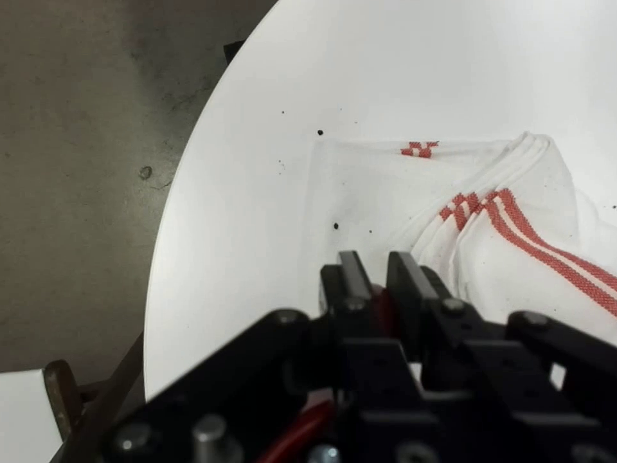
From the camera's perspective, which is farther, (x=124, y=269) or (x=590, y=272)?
(x=124, y=269)

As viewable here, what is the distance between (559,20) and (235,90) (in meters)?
0.28

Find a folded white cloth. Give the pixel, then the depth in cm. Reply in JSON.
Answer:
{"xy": [524, 238], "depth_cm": 36.9}

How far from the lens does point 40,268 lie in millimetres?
1121

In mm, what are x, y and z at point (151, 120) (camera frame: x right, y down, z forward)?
(-382, -269, 1128)

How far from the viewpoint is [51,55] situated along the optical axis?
1.12m

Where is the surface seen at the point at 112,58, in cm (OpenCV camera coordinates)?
(-47.5, -42.1, 112.5)

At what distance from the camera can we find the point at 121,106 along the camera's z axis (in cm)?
112.7

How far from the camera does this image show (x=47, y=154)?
1121 mm

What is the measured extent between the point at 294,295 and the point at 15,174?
1026mm

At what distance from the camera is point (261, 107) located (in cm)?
39.9

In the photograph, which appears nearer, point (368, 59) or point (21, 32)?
point (368, 59)

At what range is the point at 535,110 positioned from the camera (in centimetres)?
40.3

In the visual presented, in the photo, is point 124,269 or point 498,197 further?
point 124,269

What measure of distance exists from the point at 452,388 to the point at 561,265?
0.29 m

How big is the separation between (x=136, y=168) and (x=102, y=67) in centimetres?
25.7

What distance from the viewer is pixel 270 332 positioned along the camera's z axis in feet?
0.38

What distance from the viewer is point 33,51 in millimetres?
1117
